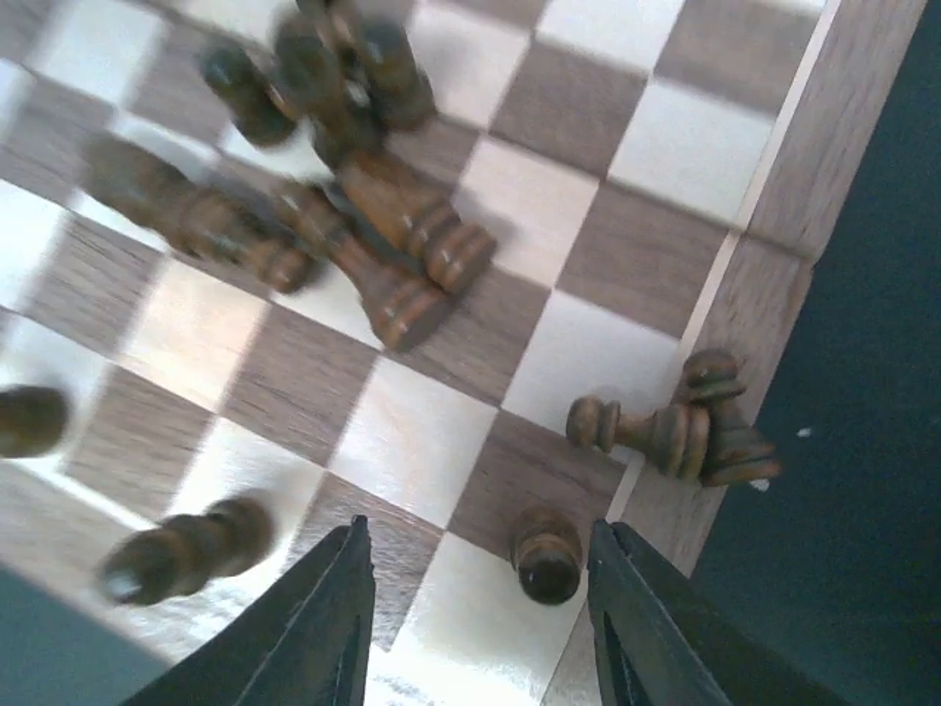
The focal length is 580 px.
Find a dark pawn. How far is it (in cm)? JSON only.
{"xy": [165, 562], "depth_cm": 9.7}
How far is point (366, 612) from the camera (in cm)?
9.1
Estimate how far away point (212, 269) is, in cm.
14.2
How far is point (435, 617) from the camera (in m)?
0.13
